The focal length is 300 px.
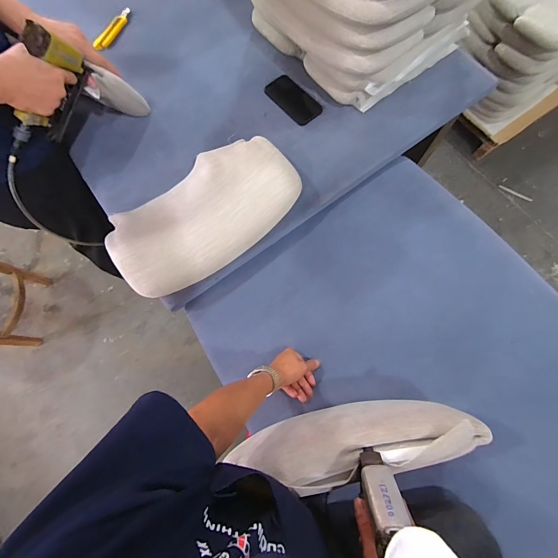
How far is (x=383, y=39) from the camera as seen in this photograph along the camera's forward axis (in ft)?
1.990

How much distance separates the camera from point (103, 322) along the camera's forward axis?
4.944 feet

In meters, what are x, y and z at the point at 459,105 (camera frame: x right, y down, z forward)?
(0.507, -0.487, 0.835)

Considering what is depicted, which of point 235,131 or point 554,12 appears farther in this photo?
point 554,12

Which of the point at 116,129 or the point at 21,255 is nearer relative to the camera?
the point at 116,129

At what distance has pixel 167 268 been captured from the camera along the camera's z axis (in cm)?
62.4

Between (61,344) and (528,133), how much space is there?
2.744 metres

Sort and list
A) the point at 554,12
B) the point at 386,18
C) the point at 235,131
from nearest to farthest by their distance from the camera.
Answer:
1. the point at 386,18
2. the point at 235,131
3. the point at 554,12

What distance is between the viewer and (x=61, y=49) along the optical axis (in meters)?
0.542

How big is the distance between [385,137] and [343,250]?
0.320 metres

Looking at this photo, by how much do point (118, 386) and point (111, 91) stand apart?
1.155 metres

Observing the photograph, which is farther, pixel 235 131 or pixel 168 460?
pixel 235 131

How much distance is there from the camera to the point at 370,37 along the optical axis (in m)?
0.599

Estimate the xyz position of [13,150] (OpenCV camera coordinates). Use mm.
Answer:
(-540, -261, 605)

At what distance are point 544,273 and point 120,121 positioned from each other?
74.08 inches

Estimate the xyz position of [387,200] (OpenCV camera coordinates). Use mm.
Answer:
(277, -202, 759)

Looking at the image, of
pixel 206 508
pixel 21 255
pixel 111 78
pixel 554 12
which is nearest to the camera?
pixel 206 508

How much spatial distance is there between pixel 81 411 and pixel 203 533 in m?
1.500

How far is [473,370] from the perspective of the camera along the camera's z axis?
2.250ft

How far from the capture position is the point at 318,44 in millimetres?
680

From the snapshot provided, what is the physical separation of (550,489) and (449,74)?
102.6 cm

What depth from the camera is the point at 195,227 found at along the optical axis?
0.647m

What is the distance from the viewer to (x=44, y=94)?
56.0 cm
